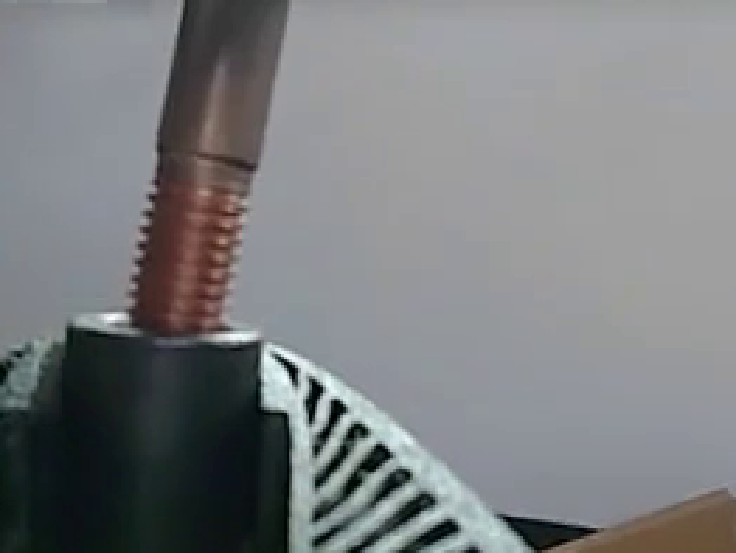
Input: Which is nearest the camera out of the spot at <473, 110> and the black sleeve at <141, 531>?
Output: the black sleeve at <141, 531>
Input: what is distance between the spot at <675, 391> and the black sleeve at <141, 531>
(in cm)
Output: around 40.2 cm
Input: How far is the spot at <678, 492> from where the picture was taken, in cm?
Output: around 51.1 cm
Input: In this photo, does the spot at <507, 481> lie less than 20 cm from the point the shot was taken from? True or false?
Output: false
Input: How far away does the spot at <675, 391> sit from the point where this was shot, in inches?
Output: around 19.7 in
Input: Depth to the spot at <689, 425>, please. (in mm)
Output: around 502 mm
